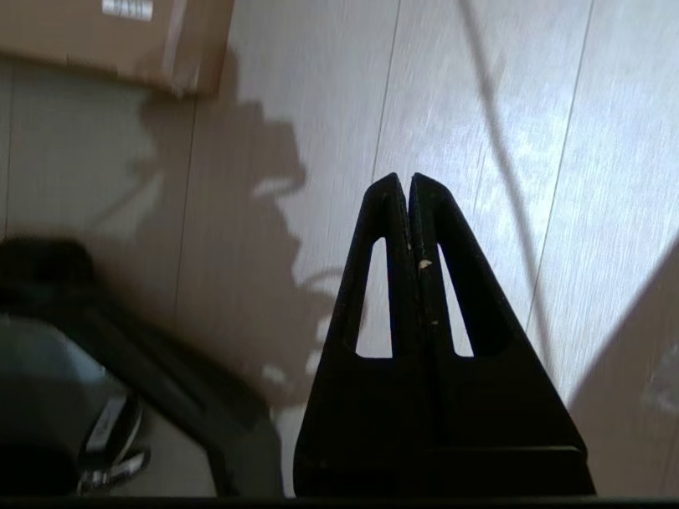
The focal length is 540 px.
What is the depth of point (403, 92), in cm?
58.2
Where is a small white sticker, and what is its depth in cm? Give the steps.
Position in the image: (130, 7)
Edges: (102, 2), (152, 11)
Apparent span = √((152 - 102)² + (11 - 2)²) = 51 px
Actual span ≈ 4.1 cm
Distance = focal length × actual span / apparent span = 540 × 4.1 / 51 = 43.4 cm
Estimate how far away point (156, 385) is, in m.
0.408
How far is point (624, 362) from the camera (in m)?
0.624
